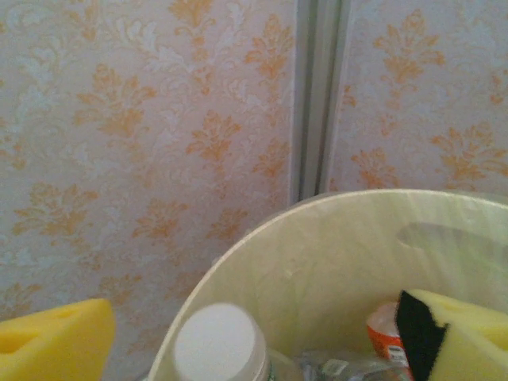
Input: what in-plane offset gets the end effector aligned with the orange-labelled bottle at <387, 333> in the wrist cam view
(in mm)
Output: 96 mm to the right, then 116 mm down
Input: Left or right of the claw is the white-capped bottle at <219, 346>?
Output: left
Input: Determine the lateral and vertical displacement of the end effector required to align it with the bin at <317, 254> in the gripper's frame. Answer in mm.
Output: 43 mm to the right, then 59 mm down
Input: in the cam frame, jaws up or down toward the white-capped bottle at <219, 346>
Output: down
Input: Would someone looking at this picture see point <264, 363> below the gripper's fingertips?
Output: yes
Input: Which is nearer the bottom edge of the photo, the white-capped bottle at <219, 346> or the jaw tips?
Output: the white-capped bottle at <219, 346>
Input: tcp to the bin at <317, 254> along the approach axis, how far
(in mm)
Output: roughly 103 mm
